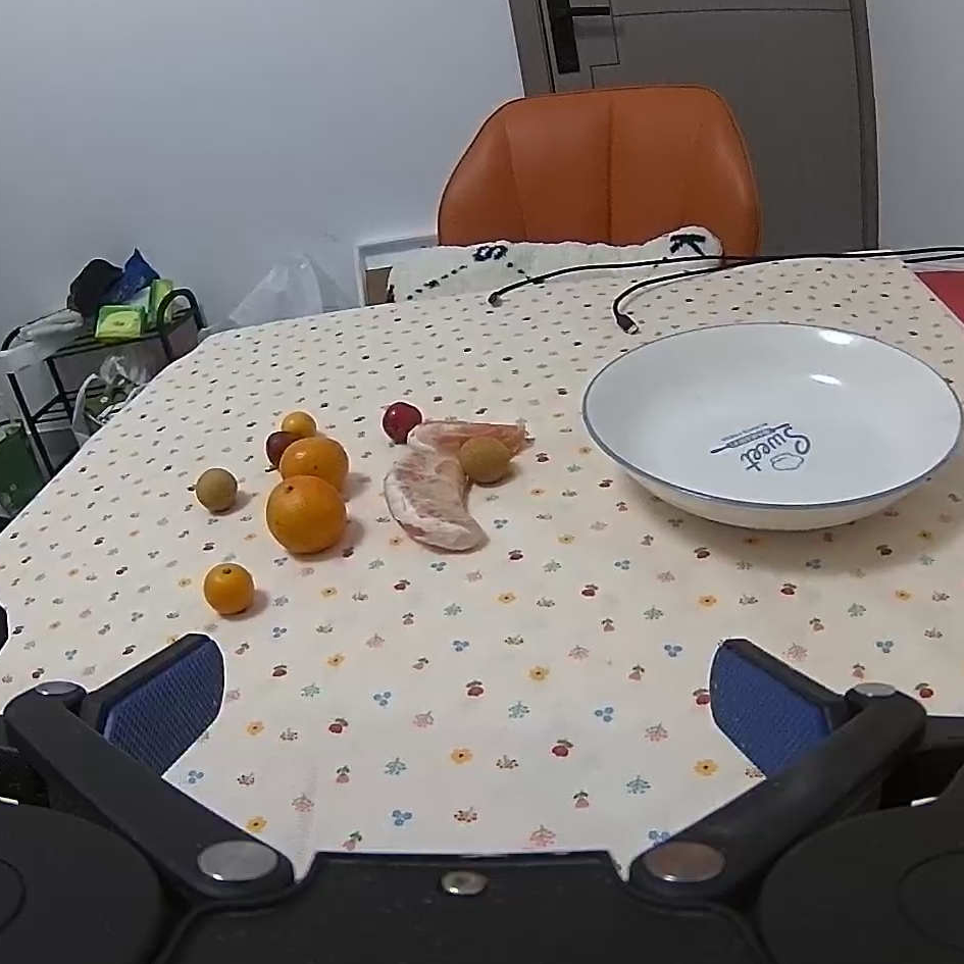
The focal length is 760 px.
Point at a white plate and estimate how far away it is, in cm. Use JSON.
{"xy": [767, 424], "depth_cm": 41.9}
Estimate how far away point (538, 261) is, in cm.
100.9
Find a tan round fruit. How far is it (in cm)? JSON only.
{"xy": [484, 456], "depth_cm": 42.1}
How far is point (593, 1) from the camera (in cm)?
157.1
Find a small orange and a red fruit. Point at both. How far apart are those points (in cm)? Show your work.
Small orange: at (302, 507), depth ~ 38.3 cm
Red fruit: at (399, 419), depth ~ 48.3 cm
Difference in the image plane ~ 6.5 cm
Depth difference = 48.3 - 38.3 = 10.0 cm
Total distance = sqrt(difference in the image plane**2 + depth difference**2) = sqrt(6.5**2 + 10.0**2) = 11.9 cm
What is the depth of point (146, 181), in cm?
193.0
